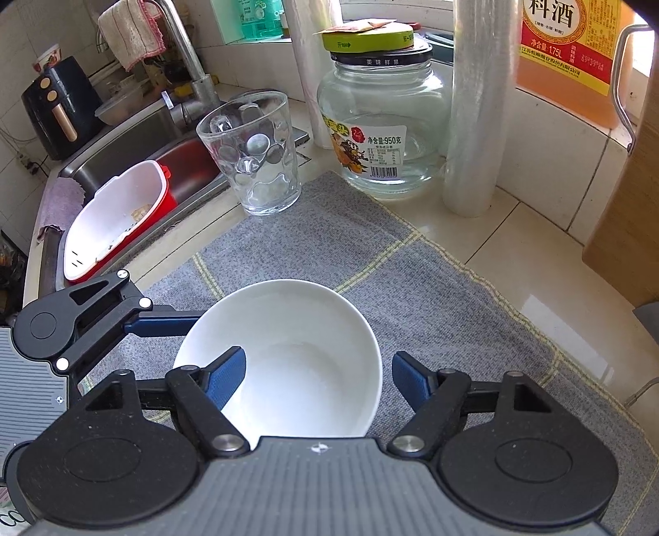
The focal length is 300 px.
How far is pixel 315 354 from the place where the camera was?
15.7 centimetres

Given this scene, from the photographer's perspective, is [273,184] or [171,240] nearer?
[273,184]

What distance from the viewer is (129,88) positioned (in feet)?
2.203

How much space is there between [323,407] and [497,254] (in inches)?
7.19

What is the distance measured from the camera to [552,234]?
0.218 m

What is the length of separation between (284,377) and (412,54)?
0.759 ft

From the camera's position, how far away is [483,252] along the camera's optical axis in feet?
0.729

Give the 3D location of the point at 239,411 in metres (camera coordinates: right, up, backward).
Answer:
(-0.041, -0.066, -0.145)

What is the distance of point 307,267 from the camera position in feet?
0.788

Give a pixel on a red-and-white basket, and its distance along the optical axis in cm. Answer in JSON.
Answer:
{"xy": [120, 219], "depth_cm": 43.6}

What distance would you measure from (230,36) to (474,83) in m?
0.563

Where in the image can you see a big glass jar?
(383,124)

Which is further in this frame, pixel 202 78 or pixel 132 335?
pixel 202 78

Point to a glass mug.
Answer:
(251, 153)

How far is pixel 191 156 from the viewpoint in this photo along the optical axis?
456mm

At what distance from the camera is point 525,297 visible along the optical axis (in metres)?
0.192

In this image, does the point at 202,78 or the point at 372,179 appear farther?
the point at 202,78

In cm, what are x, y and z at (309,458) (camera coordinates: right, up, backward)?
(-0.2, -3.3, -5.1)

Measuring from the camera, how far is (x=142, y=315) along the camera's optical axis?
0.152m

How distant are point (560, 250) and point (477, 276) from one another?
0.099 metres

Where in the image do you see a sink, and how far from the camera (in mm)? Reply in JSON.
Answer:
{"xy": [136, 136], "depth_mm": 668}
